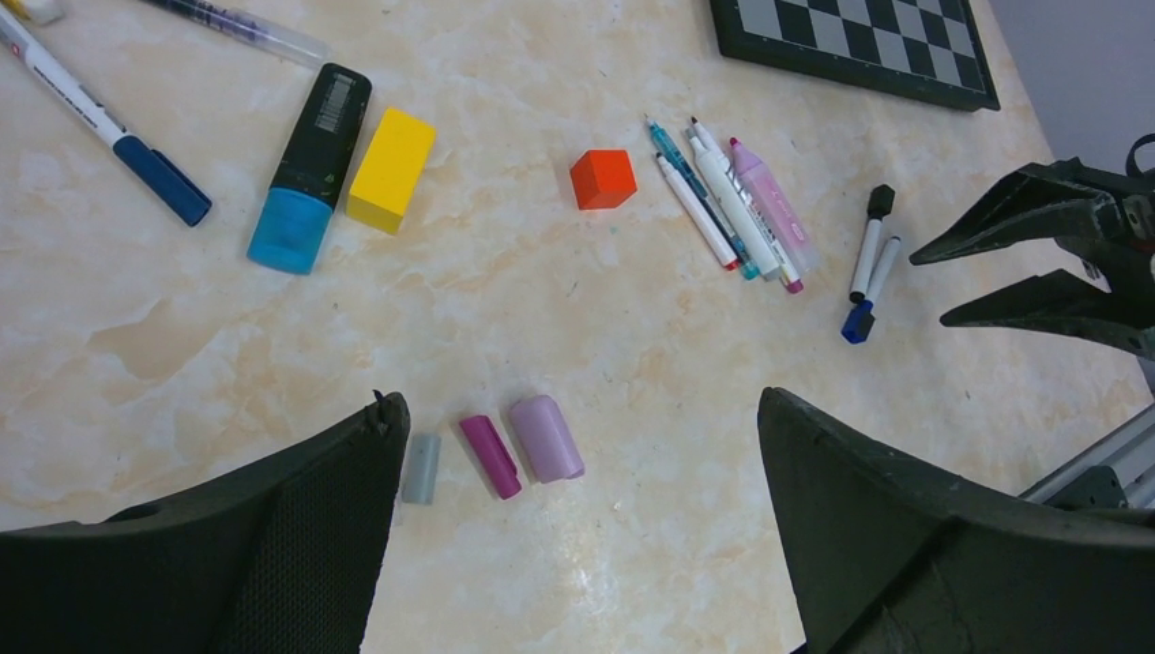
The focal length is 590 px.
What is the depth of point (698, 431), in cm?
33.6
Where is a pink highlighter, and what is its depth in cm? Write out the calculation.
Pixel: (752, 170)
Endpoints: (731, 138), (812, 269)
Span in pixels = √((812 - 731)² + (269 - 138)²) = 154 px
True span ≈ 10.2 cm
Distance = focal length × true span / span in pixels = 590 × 10.2 / 154 = 39.1 cm
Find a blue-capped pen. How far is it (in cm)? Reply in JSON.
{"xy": [146, 162], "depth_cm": 23.8}
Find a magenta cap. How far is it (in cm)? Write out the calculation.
Pixel: (478, 428)
Endpoints: (472, 417), (514, 494)
Span in pixels = √((514 - 472)² + (494 - 417)²) = 88 px
True span ≈ 4.0 cm
Distance = focal length × true span / span in pixels = 590 × 4.0 / 88 = 26.8 cm
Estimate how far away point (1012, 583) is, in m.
0.061
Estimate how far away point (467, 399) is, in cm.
28.3
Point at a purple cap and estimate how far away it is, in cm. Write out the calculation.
Pixel: (535, 414)
Endpoints: (527, 399), (564, 478)
Span in pixels = √((564 - 527)² + (478 - 399)²) = 87 px
True span ≈ 4.1 cm
Distance = focal length × true span / span in pixels = 590 × 4.1 / 87 = 27.8 cm
